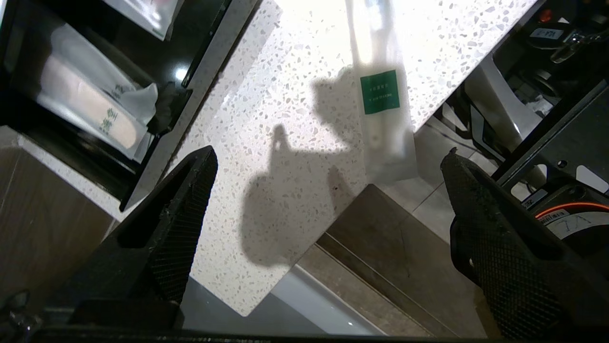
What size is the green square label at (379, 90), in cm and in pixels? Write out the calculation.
True size ≈ 2.7 cm
Edge pixels: (377, 74), (382, 110)
Size in the image = √((382 - 377)² + (110 - 74)²) = 36 px
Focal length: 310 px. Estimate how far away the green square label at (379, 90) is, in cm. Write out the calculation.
Depth = focal length × true size / size in the image = 310 × 2.7 / 36 = 23.2 cm
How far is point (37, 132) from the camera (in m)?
0.28
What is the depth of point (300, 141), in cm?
26.6
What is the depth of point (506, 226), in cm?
8.0
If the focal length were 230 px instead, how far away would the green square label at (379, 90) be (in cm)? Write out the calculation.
Depth = focal length × true size / size in the image = 230 × 2.7 / 36 = 17.2 cm
